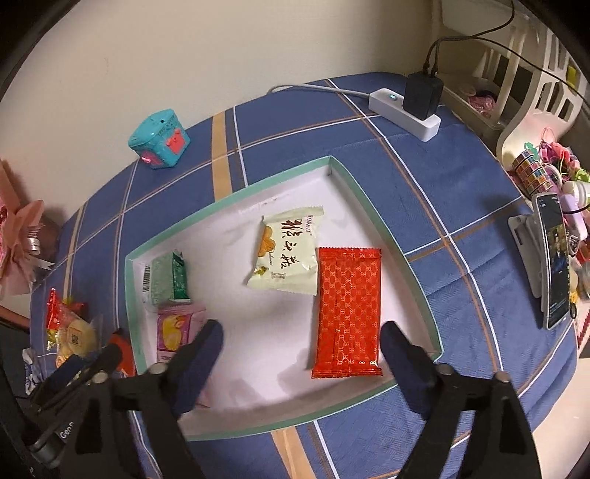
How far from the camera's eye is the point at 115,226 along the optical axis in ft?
0.999

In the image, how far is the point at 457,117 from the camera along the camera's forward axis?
27.8 cm

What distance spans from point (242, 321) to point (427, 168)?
289mm

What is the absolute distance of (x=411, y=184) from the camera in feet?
0.787

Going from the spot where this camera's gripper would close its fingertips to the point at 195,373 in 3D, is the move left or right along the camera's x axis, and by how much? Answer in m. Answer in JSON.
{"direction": "left", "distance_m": 0.041}

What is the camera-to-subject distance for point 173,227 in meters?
0.239

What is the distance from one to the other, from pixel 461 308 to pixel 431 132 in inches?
9.77

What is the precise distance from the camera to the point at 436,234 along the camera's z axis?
0.700 feet

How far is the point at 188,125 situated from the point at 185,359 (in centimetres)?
46.4

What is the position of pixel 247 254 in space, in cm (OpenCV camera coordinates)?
(-5.5, -0.5, 23.8)

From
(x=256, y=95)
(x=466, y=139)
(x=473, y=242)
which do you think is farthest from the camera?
(x=256, y=95)

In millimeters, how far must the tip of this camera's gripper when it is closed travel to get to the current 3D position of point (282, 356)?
87

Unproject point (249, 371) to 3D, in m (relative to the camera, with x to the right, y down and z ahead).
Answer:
(-0.047, 0.107, 0.195)

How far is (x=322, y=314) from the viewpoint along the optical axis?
19.3cm

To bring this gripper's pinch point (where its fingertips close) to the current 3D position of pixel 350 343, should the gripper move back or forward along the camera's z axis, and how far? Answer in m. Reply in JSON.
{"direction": "forward", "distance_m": 0.050}

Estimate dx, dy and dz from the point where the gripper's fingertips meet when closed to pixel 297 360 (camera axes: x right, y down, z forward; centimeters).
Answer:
(-0.2, 5.6, 6.3)

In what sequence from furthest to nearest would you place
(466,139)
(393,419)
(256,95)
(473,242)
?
(256,95) > (466,139) > (473,242) > (393,419)

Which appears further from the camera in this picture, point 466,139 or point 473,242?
point 466,139

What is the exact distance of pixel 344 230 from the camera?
0.758 feet

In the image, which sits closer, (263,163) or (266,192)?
(266,192)

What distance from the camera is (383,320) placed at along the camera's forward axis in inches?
7.57

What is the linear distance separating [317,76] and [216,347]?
1.614ft

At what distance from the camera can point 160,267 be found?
22.2 centimetres

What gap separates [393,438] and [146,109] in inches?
24.15

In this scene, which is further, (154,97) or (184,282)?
(154,97)

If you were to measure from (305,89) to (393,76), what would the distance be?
0.212 m

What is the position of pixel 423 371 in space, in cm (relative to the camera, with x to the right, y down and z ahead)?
(4.6, 4.1, 6.6)
